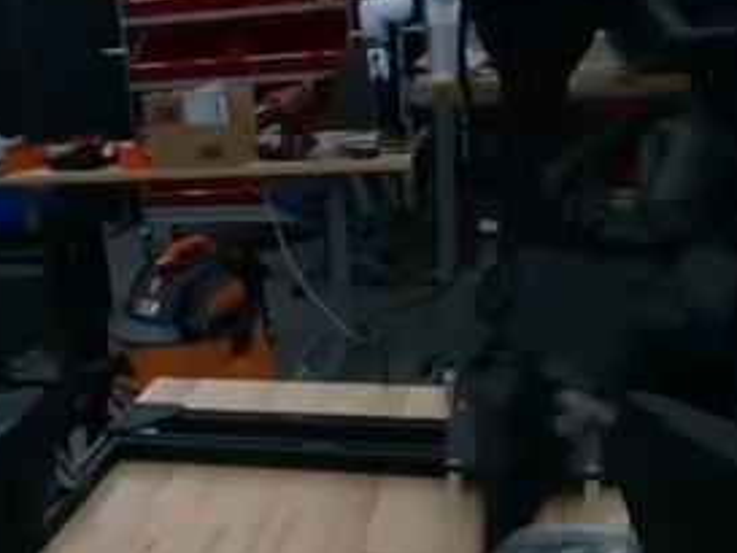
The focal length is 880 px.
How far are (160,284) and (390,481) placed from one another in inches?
72.48

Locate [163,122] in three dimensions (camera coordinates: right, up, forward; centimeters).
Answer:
(-70.7, 52.7, 293.9)

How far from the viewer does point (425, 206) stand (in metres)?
3.527

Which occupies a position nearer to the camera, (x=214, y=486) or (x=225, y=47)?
(x=214, y=486)

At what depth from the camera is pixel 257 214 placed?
3593 mm

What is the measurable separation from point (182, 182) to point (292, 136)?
432mm

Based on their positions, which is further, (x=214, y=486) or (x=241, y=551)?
(x=214, y=486)

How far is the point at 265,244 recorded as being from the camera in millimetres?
3653

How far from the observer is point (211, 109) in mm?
2922

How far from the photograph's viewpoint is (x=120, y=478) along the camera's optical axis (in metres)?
0.775

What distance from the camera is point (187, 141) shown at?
294.3 centimetres

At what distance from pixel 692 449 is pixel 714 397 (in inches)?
9.03

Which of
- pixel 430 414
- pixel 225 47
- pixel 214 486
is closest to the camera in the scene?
pixel 214 486

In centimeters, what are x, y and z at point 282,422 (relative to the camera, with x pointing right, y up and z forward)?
(-8.6, -14.1, 84.3)

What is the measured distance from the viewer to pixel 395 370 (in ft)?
9.737

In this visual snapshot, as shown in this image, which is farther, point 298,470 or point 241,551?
point 298,470

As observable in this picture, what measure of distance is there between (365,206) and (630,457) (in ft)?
11.505

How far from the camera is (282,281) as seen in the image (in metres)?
3.677

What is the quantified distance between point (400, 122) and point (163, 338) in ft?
3.978

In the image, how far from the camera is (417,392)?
2.991ft

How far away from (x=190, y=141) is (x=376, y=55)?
68.7 cm

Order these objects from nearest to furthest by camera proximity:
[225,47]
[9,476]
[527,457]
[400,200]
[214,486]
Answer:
[9,476], [527,457], [214,486], [400,200], [225,47]

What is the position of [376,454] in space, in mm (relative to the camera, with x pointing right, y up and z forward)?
(5, -158, 780)
